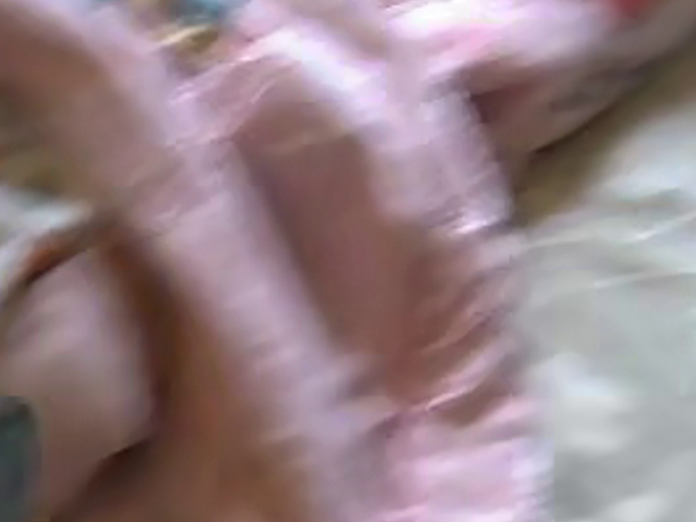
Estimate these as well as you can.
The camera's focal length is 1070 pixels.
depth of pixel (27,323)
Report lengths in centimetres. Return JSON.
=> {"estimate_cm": 26.8}
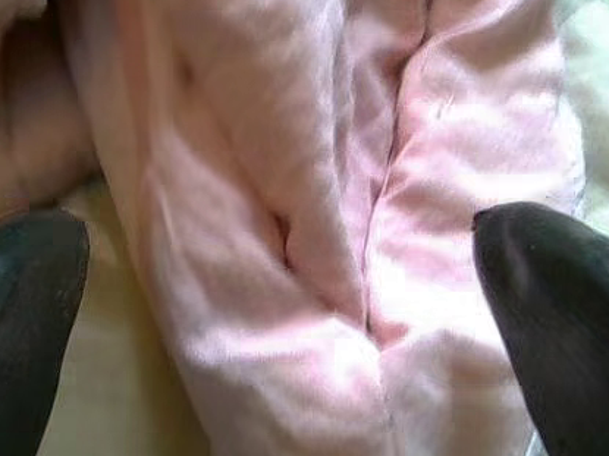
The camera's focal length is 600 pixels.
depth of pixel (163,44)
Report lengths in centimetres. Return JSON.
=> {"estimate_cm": 10.2}
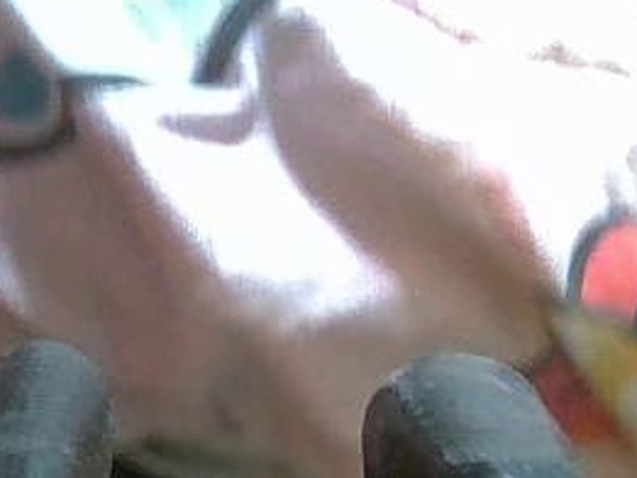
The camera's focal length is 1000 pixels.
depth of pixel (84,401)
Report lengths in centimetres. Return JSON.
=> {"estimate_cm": 8.9}
